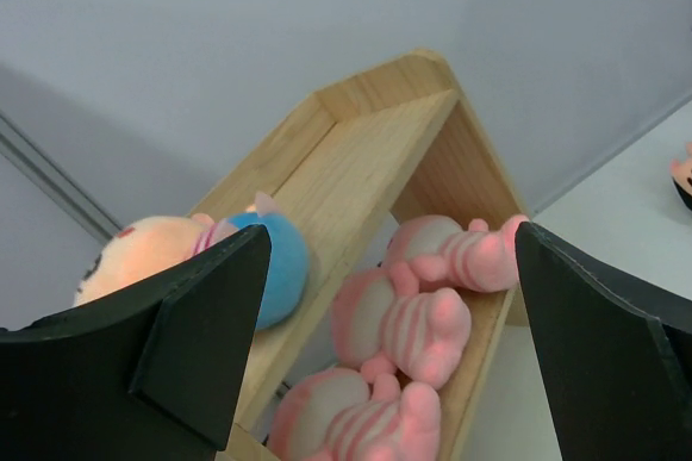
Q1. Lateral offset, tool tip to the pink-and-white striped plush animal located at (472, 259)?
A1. 3.4 inches to the right.

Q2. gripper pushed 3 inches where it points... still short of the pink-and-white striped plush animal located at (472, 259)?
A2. Yes.

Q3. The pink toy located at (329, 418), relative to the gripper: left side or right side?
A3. Left.

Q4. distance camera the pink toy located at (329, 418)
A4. Approx. 16.6 inches.

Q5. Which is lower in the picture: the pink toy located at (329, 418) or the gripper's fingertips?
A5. The pink toy located at (329, 418).

